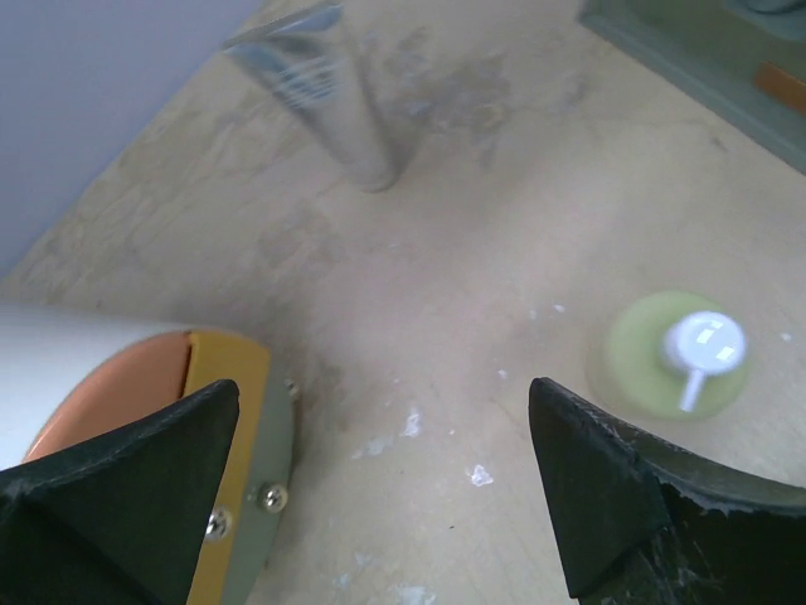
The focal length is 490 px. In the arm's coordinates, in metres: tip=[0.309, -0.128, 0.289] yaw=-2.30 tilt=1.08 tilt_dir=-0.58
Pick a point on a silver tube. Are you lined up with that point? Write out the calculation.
Silver tube: at (304, 57)
Where the gripper would land, going straight down: (483, 410)
Offset right in the image ≈ -0.085 m
Offset up in the image ≈ 0.212 m
Image right, in the arm's axes = (cos(yaw), sin(yaw)) = (cos(-2.30), sin(-2.30)) = (-0.666, -0.746)
Image up, in the arm's axes = (-sin(yaw), cos(yaw)) = (0.746, -0.666)
Move = offset right * image right + offset up * image up = -0.085 * (-0.666, -0.746) + 0.212 * (0.746, -0.666) = (0.215, -0.078) m
Target = tip + move = (0.309, -0.128) + (0.215, -0.078) = (0.524, -0.206) m
Length of the move = sqrt(0.215^2 + (-0.078)^2) = 0.229 m
Lined up (within 0.02 m)? 0.229 >= 0.02, so no
